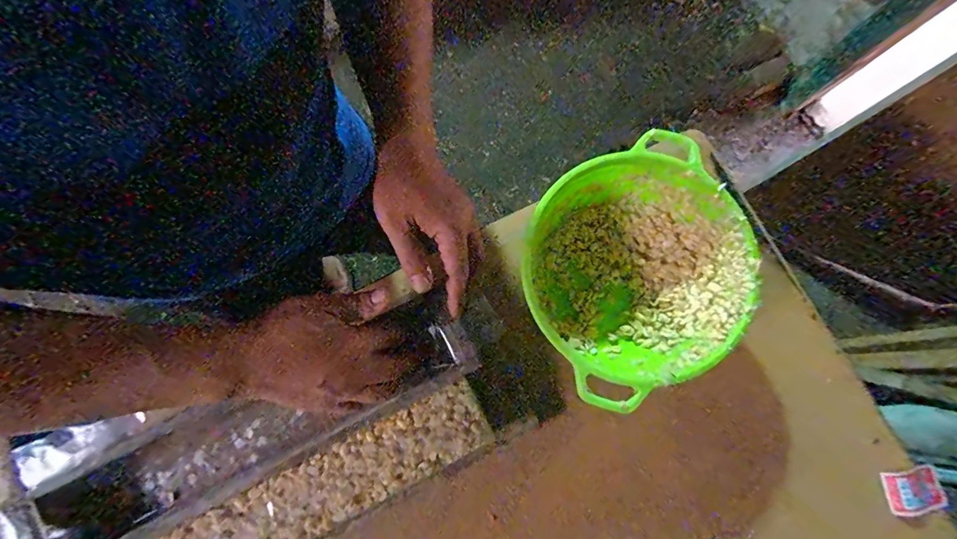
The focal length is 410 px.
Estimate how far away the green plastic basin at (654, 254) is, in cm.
41.0
